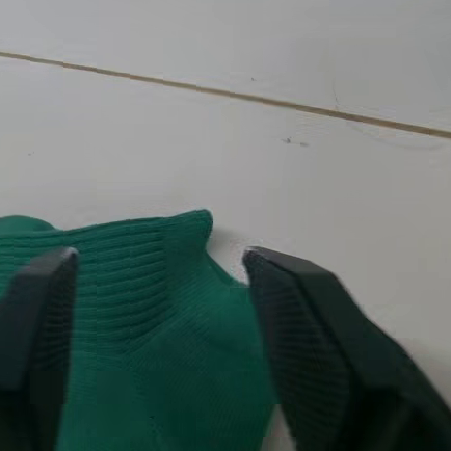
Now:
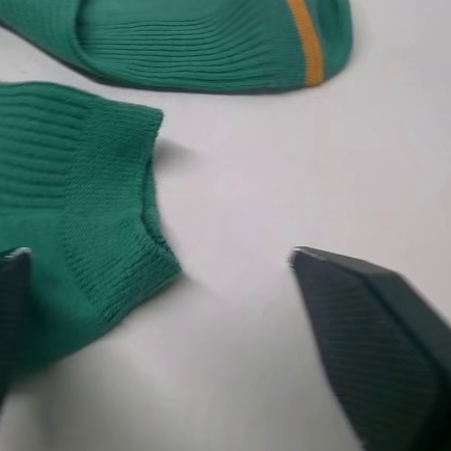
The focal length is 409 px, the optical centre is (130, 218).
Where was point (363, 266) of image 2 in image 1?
on the gripper
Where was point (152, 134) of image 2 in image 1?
moved
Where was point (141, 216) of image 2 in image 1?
moved
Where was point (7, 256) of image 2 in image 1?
on the gripper
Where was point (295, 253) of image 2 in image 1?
on the gripper
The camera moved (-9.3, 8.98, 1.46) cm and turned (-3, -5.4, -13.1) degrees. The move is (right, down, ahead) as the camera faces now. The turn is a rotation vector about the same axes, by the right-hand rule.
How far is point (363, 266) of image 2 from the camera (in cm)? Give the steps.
In image 1: it moves with the camera, so can't triangulate
Depth by eye ≈ 7.8 cm
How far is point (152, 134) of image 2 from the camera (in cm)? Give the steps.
In image 1: it moved, so can't triangulate
Depth by eye ≈ 11.7 cm
